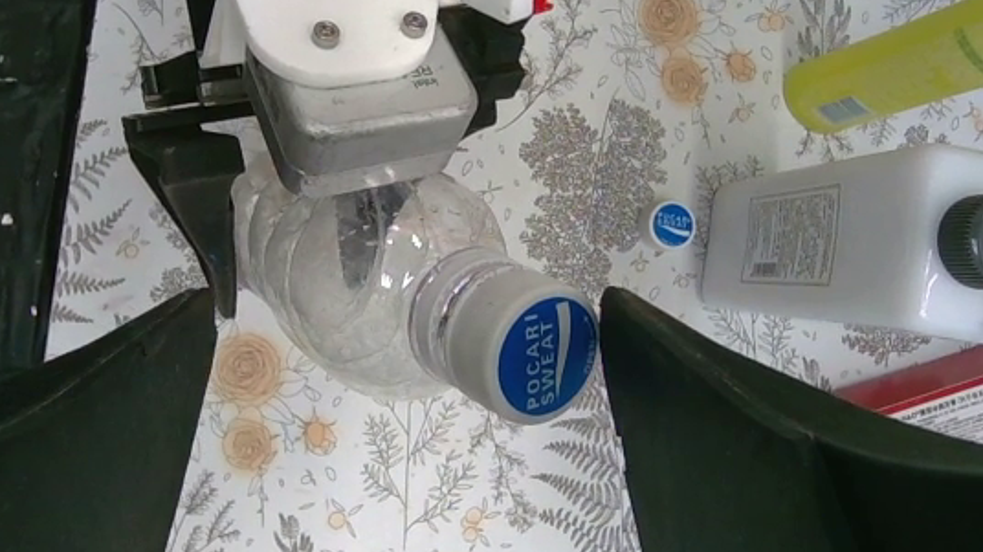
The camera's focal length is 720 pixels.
A hand sweeping in sideways from the left side of the frame would come level with which one first, the white bottle at x=851, y=246 or the blue cap at x=543, y=356? Answer in JSON.
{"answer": "the blue cap"}
Asked which side of the white bottle at x=851, y=246 the blue cap at x=543, y=356 is on, which answer would be the truth, left or right? Answer in JSON.
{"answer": "left"}
